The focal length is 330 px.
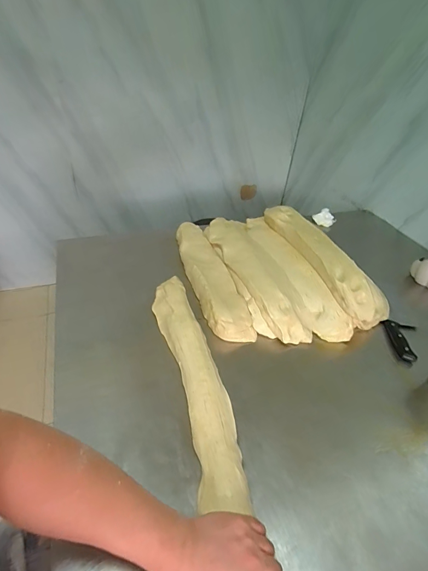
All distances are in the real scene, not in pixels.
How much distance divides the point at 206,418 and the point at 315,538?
0.761 feet

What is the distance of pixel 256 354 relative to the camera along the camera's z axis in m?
0.769

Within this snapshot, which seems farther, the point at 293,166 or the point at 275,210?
the point at 293,166

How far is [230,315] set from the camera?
792 mm

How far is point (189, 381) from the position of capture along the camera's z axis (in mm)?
647

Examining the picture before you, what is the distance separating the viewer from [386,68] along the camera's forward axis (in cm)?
124.0

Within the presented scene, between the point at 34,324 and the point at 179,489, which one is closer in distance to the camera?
the point at 179,489

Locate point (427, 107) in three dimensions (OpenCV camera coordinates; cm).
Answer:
(71.6, -59.7, 111.2)

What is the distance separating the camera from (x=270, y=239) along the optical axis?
3.418 feet

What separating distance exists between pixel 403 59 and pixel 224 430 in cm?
136.3

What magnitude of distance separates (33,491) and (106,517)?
8.5 centimetres

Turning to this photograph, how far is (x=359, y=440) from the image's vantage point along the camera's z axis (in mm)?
607

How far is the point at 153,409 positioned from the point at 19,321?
1.573 m

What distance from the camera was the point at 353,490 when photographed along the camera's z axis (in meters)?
0.542

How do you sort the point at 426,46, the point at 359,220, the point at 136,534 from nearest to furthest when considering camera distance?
1. the point at 136,534
2. the point at 426,46
3. the point at 359,220

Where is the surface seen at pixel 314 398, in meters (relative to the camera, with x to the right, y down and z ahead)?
(0.208, 0.231, 0.681)

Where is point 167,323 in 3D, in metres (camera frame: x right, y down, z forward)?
(-0.110, 0.091, 0.790)

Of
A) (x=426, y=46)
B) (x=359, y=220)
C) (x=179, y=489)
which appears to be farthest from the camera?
(x=359, y=220)

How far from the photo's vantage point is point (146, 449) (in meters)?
0.562

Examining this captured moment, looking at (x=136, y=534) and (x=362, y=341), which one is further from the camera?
(x=362, y=341)

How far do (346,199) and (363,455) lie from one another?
4.250ft

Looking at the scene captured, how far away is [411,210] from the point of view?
1.250 meters

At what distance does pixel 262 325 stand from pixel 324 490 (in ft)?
1.178
